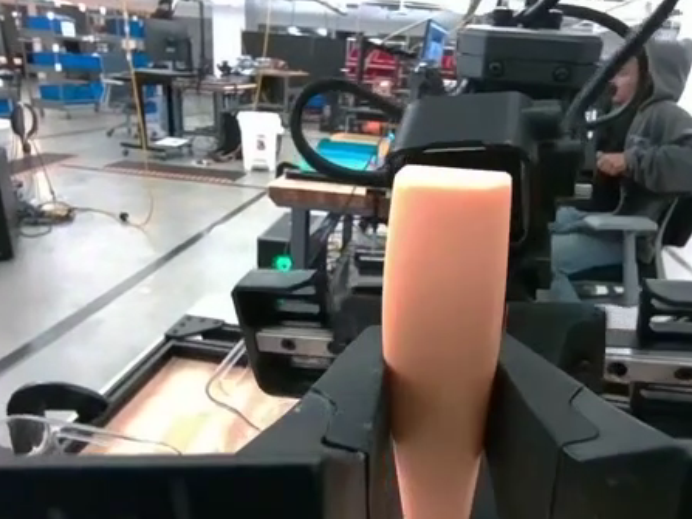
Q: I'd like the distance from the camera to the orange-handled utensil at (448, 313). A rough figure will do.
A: Around 8 centimetres
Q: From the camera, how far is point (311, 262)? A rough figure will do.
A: Around 208 centimetres
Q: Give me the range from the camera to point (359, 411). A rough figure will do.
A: Around 7 centimetres
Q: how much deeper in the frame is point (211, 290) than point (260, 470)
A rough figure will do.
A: Around 287 centimetres
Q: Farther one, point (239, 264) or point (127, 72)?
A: Point (127, 72)
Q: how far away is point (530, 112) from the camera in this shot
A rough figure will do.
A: Around 17 centimetres
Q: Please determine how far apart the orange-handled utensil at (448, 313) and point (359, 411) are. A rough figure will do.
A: Around 2 centimetres
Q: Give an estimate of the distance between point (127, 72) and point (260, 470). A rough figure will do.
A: Around 604 centimetres
